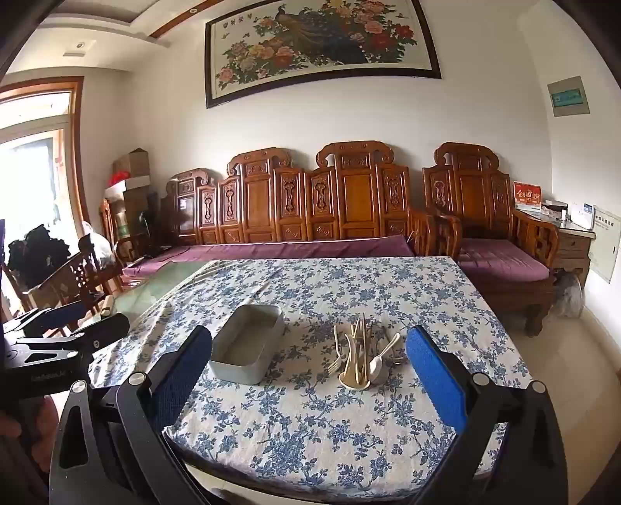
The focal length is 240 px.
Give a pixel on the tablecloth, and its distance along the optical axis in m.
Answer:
(311, 427), 0.311 m

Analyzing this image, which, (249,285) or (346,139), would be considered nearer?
(249,285)

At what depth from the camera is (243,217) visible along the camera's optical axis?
1716 millimetres

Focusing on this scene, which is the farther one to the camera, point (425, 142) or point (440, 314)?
point (425, 142)

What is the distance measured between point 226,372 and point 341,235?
1278 millimetres

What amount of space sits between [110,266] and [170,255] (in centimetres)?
58.9

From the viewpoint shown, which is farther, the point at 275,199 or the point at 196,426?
the point at 275,199

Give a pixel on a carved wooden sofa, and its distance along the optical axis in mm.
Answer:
(311, 210), 1584 mm

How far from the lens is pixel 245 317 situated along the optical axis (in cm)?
58.9

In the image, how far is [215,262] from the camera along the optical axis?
1.068m

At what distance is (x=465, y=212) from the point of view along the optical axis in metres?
1.316

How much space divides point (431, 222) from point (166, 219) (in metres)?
2.099

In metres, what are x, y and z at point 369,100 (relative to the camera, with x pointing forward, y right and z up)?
(1.314, 0.411, 1.098)

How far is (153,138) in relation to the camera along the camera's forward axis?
174.6 cm

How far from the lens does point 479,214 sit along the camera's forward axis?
1.287 m

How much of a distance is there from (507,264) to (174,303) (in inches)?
56.96

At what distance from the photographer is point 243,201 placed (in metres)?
1.695

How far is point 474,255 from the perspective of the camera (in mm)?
1015

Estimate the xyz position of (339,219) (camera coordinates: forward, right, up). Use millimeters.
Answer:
(1545, 199, 281)
